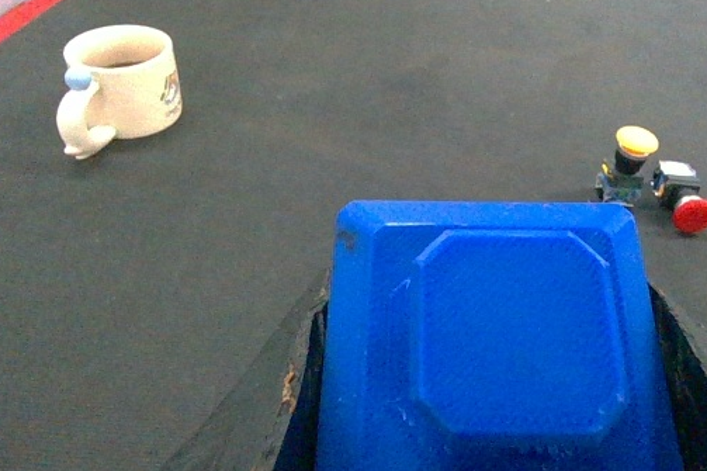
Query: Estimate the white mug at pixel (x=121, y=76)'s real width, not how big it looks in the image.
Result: 0.110 m
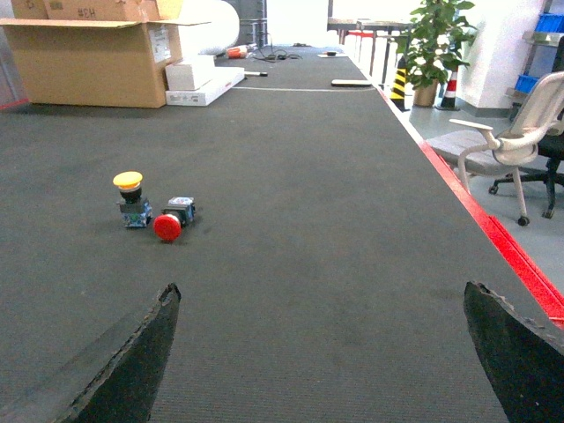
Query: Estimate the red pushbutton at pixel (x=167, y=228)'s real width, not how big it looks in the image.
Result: 0.038 m
